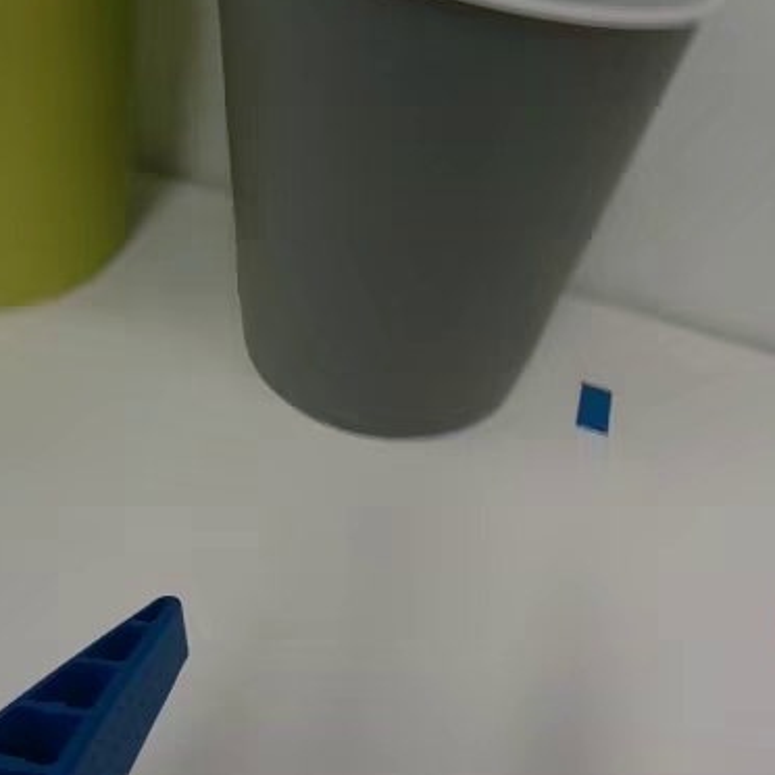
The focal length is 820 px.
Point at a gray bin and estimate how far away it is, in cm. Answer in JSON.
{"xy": [423, 103], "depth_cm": 27.4}
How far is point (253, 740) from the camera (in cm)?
29.6
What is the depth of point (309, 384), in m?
0.399
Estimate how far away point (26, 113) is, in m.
0.345
